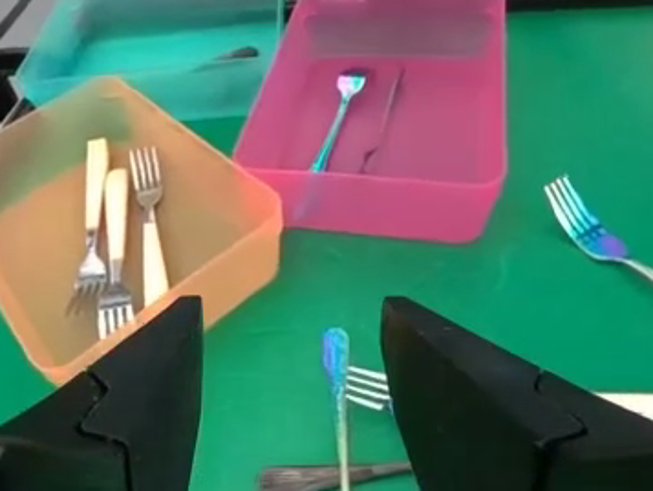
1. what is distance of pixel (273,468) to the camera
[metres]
0.348 m.
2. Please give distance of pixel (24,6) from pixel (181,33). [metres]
2.358 m.
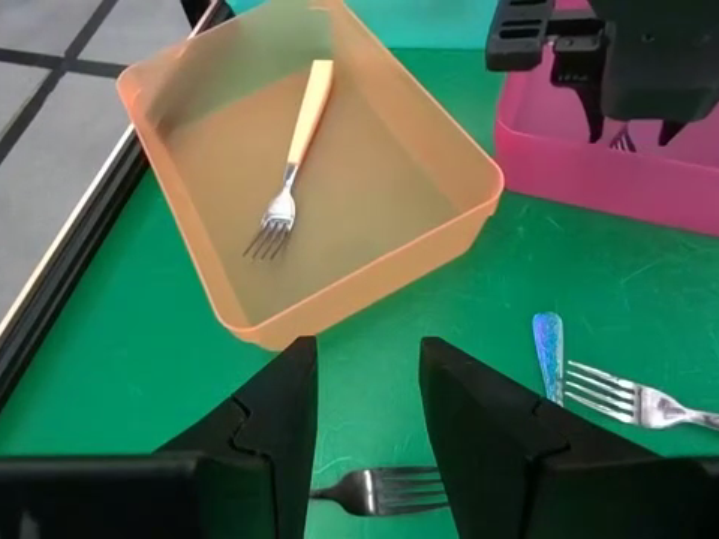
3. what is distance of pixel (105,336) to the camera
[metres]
0.337 m.
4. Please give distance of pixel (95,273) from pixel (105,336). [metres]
0.056 m.
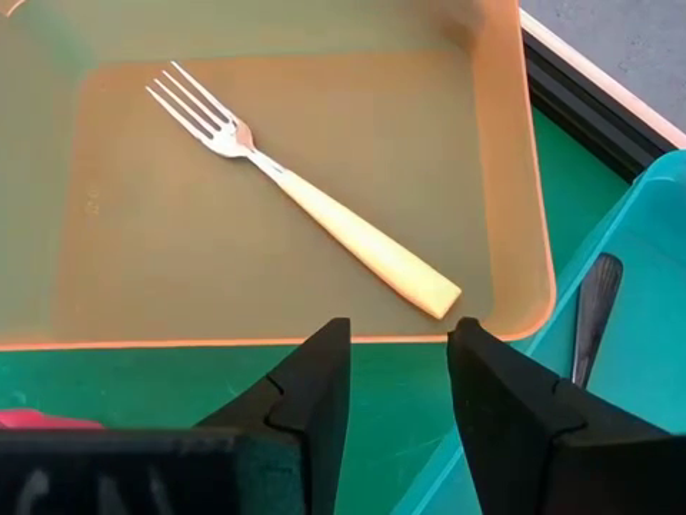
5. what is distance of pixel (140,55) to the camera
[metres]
0.284 m.
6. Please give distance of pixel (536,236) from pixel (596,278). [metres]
0.074 m.
